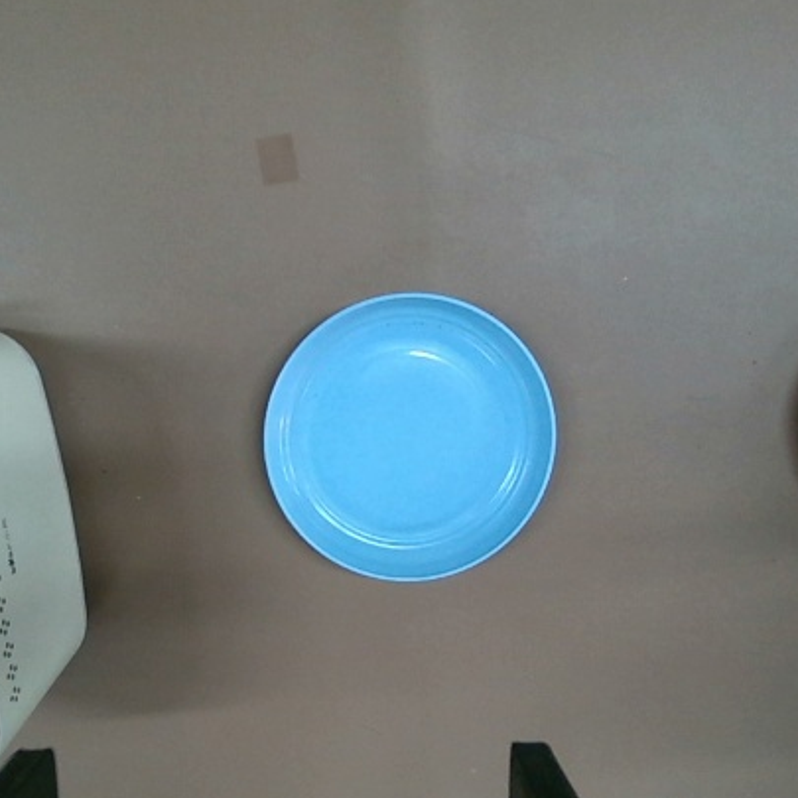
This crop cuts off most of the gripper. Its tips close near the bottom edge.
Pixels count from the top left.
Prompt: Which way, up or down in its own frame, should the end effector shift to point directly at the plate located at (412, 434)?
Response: up

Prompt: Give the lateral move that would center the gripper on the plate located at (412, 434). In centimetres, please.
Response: right: 6.2

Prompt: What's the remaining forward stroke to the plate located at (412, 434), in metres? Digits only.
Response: 0.376

